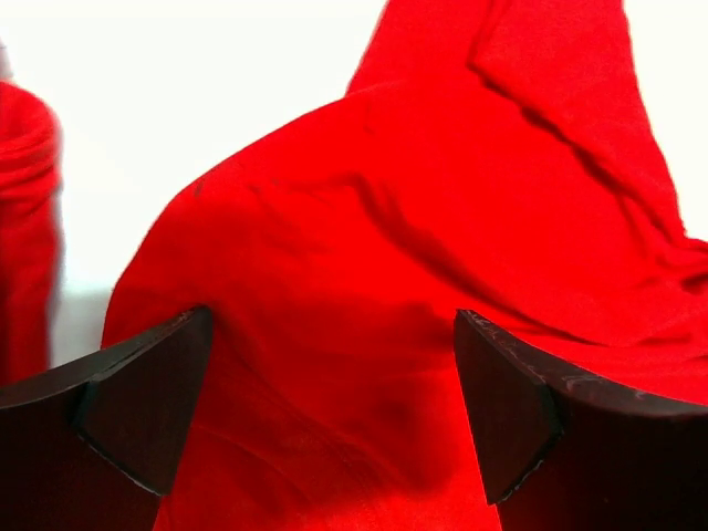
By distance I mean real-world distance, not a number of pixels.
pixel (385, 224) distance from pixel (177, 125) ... 0.08 m
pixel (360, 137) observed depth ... 0.15 m
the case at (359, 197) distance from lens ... not in the image
